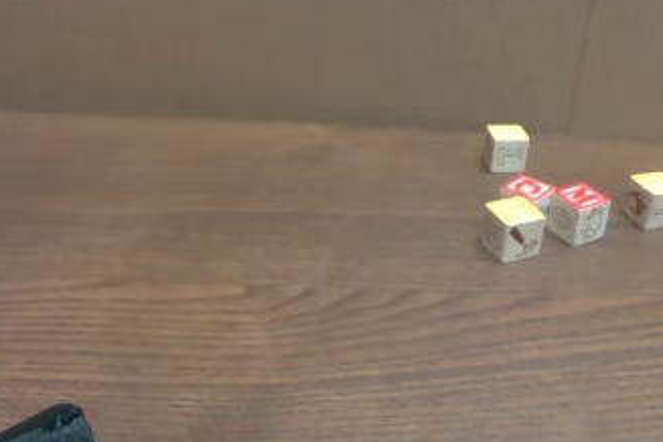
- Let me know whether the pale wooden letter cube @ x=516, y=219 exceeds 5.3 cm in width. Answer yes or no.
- no
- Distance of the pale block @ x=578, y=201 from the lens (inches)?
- 18 in
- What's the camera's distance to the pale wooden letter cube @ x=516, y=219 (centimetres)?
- 43 cm
